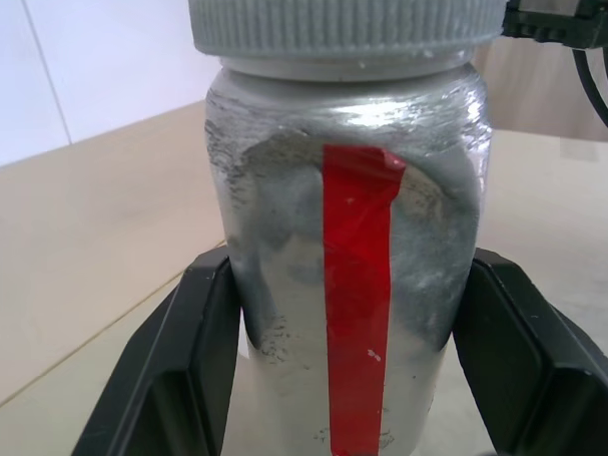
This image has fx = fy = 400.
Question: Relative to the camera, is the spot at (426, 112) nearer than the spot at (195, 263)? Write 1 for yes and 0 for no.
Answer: 1

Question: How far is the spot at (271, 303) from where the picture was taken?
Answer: Roughly 73 mm from the viewpoint.

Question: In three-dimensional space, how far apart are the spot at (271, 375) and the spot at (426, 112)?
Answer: Close to 61 mm.

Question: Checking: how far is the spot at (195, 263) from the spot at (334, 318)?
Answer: The distance is about 32 mm.

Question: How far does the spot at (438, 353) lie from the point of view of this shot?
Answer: It's 84 mm away.

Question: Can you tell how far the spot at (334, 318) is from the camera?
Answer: Close to 69 mm.

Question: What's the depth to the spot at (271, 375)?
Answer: That's 85 mm.

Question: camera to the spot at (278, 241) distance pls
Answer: 65 mm or so.

